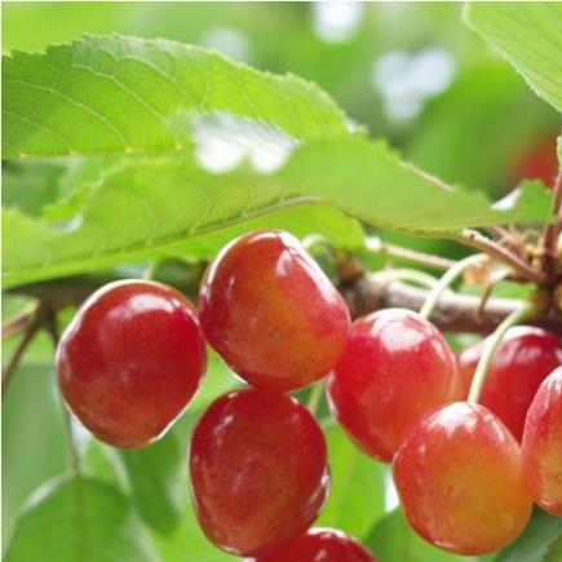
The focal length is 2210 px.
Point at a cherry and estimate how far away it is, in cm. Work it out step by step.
Location: (131, 362)
Opposite edges: (106, 442), (155, 282)
Apparent span = sqrt((155 - 106)^2 + (442 - 282)^2) = 167 px
Physical span: about 2.2 cm
Distance = focal length * physical span / apparent span = 2210 * 2.2 / 167 = 29.1 cm
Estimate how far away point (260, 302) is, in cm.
28.5
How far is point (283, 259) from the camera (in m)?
0.288
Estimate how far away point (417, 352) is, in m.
0.297
